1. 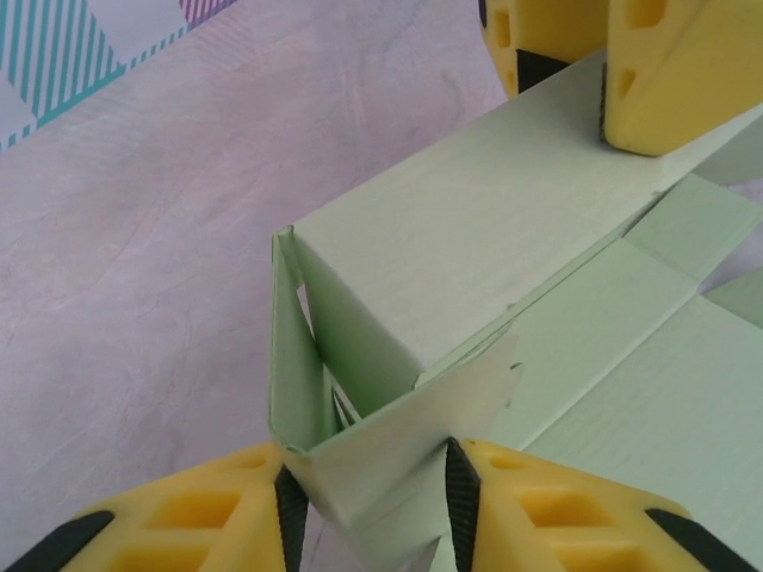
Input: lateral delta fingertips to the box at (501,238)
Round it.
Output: Right: 2cm.
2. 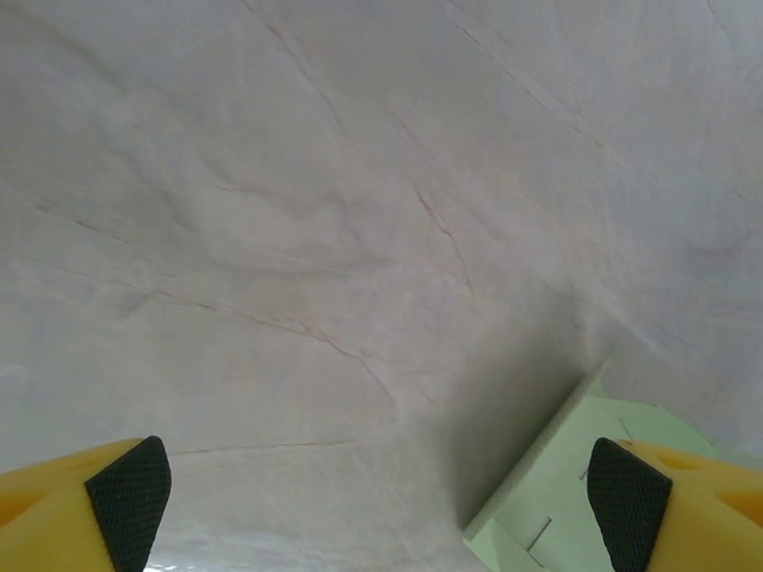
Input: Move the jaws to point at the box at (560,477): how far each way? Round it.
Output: Right: 9cm, down: 11cm.
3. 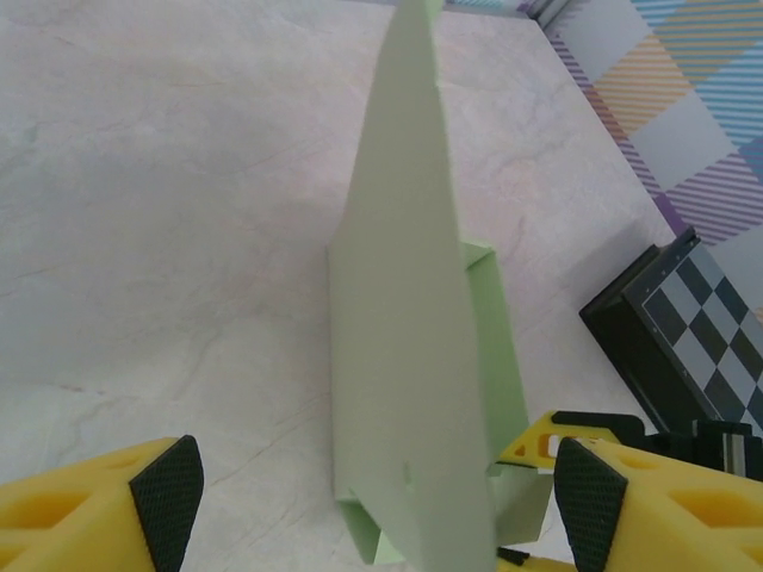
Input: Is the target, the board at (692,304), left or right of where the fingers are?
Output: Right.
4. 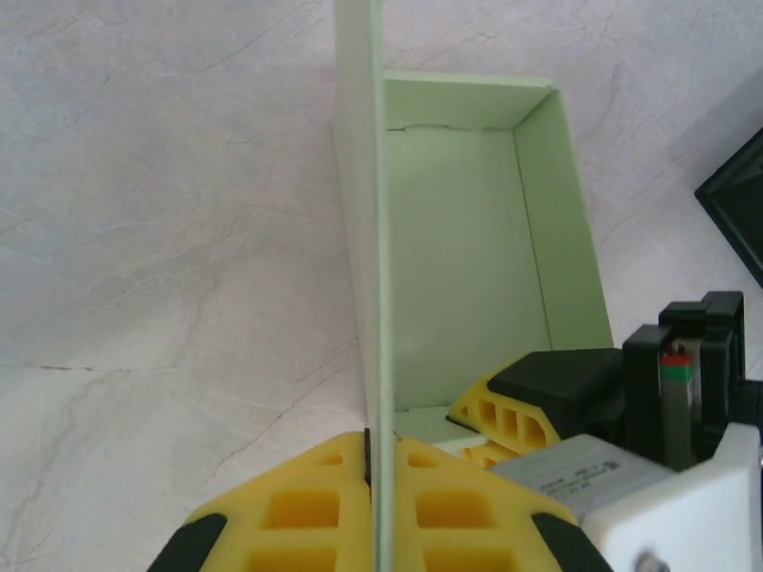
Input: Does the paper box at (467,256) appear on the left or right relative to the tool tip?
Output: Right.
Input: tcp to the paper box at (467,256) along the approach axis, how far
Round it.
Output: Roughly 15cm.
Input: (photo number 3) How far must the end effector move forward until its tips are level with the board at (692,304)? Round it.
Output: Roughly 29cm.
